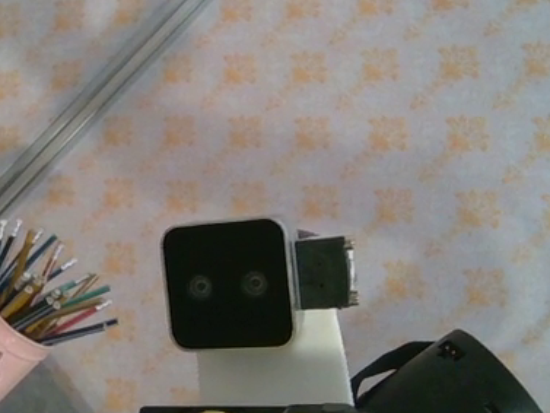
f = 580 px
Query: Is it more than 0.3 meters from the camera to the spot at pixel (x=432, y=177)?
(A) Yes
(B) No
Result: (A)
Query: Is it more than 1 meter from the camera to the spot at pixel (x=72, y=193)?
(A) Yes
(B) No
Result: (B)
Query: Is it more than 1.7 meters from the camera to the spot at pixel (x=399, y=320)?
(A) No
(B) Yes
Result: (A)
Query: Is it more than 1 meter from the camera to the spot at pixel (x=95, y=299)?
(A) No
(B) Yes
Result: (A)
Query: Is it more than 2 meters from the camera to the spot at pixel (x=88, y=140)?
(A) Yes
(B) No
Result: (B)
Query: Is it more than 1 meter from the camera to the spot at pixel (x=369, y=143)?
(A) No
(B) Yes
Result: (A)
